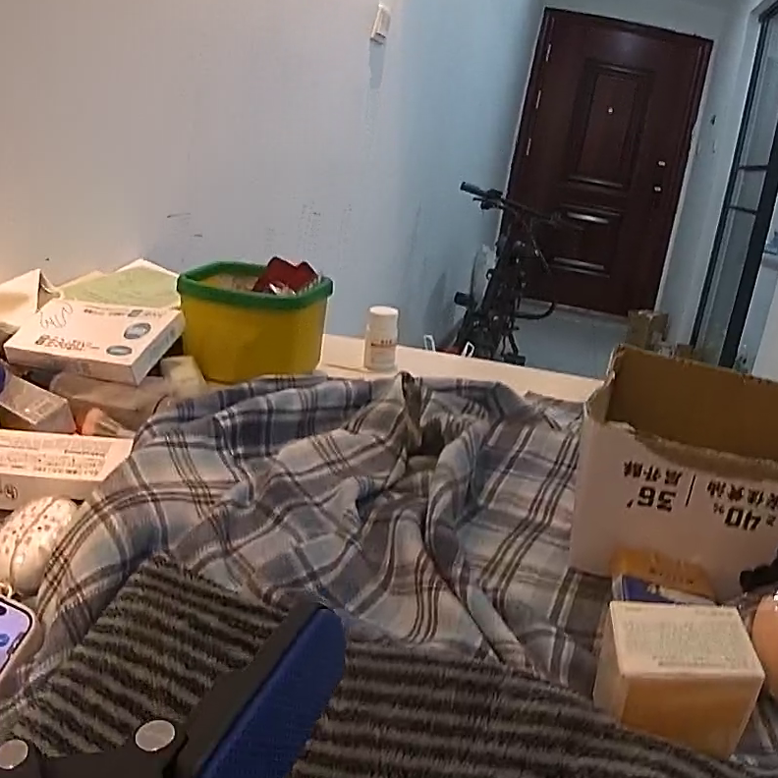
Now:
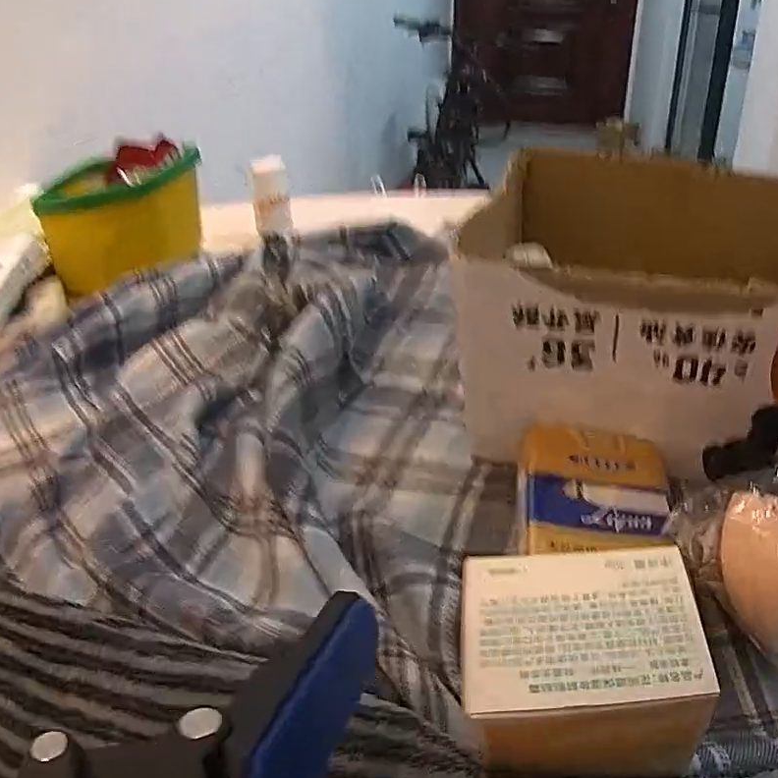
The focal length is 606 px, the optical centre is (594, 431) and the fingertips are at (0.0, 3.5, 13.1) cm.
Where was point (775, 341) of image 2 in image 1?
out of view
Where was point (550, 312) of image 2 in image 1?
[649, 469]
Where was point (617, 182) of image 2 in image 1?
[689, 380]
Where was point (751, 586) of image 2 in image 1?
[774, 656]
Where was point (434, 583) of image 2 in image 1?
[555, 637]
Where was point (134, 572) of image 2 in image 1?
[304, 599]
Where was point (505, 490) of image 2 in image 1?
[593, 592]
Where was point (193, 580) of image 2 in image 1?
[353, 615]
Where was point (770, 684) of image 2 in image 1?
out of view
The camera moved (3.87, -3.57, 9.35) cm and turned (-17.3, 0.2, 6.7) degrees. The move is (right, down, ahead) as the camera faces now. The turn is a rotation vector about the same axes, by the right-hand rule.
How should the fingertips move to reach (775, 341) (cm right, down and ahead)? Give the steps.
In image 1: out of view, so can't triangulate
Estimated depth: about 20.3 cm
Right of the camera: about 6.3 cm
Down from the camera: about -3.2 cm
Offset = (right, down, depth) - fingertips = (6.3, -3.2, 20.3) - (0.0, 3.5, 13.1) = (6.3, -6.7, 7.2) cm
Between the fingers? no
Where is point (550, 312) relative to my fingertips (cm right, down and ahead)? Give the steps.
In image 1: (649, 469)
Lens distortion: small
With the camera's turn undone = (649, 469) rotated by (17.3, -0.2, -6.7) degrees = (642, 277)
Shift in x = 642 - 550 = 92 px
Pixels from centre = 642 - 594 = 48 px
Depth = (focal length * move right - pixels from centre * move ahead) / shift = (606 * 3.87 - 48 * 9.35) / 92 = (2345.22 - 448.8) / 92 = 1896.42 / 92 = 20.6 cm
Right of the camera = (x - centre x) * depth / focal length = (550 - 594) * 20.6 / 606 = -1.5 cm
Down from the camera = (y - centre y) * depth / focal length = (312 - 431) * 20.6 / 606 = -4.0 cm
Offset = (right, down, depth) - fingertips = (-1.5, -4.0, 20.6) - (0.0, 3.5, 13.1) = (-1.5, -7.5, 7.5) cm
Between the fingers? no
